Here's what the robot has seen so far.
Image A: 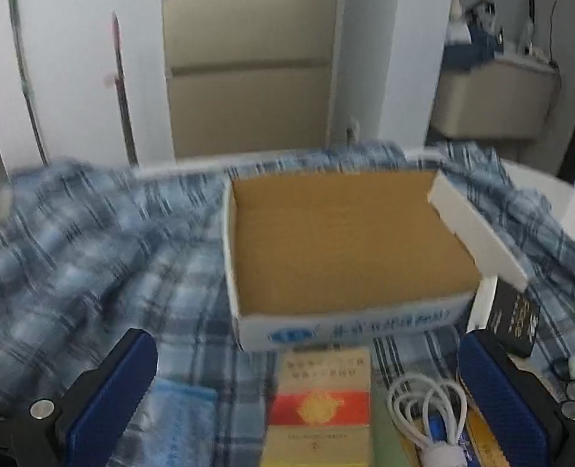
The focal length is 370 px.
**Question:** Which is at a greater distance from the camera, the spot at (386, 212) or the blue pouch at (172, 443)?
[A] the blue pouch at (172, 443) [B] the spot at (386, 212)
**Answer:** B

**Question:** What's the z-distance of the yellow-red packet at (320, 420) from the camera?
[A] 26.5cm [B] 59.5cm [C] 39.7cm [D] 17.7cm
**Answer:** D

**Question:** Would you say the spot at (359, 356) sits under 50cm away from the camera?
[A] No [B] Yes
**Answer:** B

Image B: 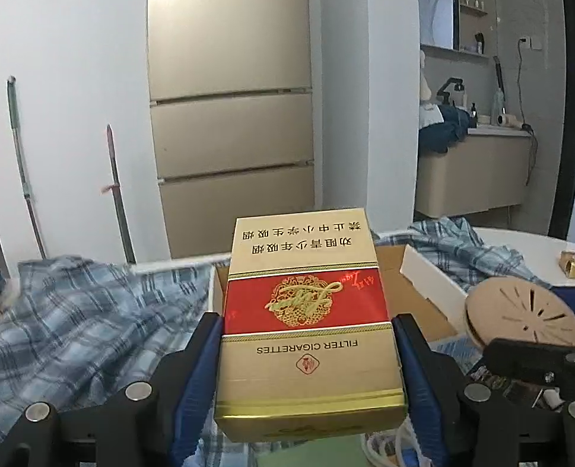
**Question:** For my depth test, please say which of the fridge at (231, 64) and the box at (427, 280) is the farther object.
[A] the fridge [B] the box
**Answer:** A

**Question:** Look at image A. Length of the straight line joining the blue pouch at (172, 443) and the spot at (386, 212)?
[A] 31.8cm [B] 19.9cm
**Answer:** A

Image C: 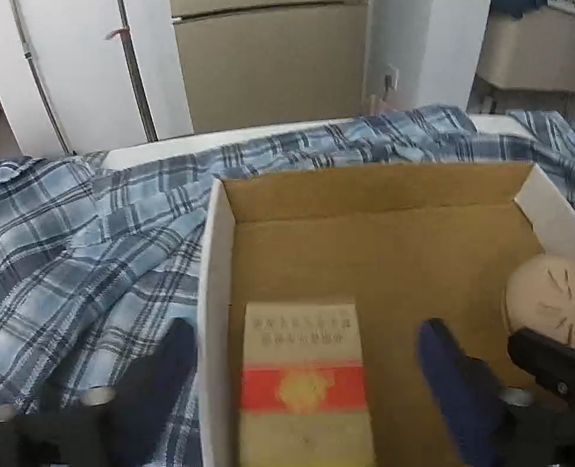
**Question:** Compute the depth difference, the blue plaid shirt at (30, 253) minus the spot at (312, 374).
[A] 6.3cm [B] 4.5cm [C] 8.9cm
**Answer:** A

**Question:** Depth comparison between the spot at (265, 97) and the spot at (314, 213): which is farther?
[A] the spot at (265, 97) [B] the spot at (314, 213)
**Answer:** A

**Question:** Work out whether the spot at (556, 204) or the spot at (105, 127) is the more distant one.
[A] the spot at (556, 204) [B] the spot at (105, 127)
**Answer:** B

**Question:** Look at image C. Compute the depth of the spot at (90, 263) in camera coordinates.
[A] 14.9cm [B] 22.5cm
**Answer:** B

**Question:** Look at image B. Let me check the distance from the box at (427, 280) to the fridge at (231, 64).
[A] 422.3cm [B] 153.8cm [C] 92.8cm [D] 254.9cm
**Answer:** C

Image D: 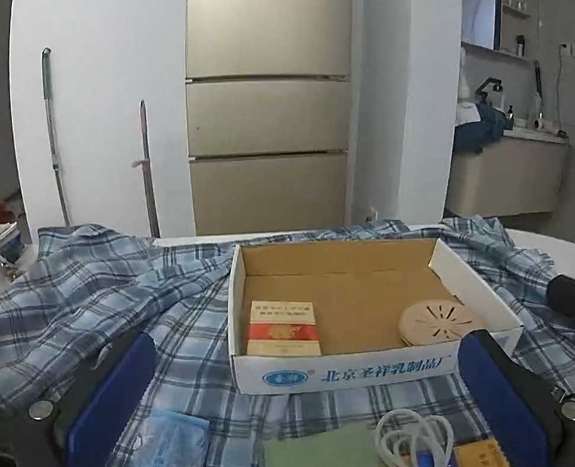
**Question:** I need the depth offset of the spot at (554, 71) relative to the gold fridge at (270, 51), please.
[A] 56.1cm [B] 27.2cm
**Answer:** A

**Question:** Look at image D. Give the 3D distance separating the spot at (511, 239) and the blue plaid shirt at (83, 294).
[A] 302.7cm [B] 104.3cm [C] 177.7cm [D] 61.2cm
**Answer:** D

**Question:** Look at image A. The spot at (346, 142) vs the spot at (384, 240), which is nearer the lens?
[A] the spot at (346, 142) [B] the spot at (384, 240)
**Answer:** B

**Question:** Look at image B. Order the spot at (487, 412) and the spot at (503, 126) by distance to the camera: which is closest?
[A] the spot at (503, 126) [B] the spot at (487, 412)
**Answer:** B

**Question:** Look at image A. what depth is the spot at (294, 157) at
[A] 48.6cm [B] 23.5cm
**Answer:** A

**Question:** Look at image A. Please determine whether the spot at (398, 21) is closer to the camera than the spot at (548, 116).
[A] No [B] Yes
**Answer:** B

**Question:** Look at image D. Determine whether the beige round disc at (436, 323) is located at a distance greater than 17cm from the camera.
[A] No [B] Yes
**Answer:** B

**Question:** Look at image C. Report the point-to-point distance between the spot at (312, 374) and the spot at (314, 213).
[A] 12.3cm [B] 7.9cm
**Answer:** A

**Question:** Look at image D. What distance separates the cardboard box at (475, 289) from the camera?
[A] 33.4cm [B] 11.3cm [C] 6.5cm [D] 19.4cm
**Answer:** A

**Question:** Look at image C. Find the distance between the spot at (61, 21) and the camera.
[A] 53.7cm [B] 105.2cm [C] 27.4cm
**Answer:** B

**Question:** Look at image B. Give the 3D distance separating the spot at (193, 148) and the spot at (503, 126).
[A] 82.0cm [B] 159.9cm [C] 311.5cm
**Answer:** B

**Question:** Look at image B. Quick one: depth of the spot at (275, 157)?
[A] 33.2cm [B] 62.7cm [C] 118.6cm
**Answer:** C

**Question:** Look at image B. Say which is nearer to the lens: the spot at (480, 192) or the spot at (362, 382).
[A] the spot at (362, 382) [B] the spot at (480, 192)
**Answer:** A

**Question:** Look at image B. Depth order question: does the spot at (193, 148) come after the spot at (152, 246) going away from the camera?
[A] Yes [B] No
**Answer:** B

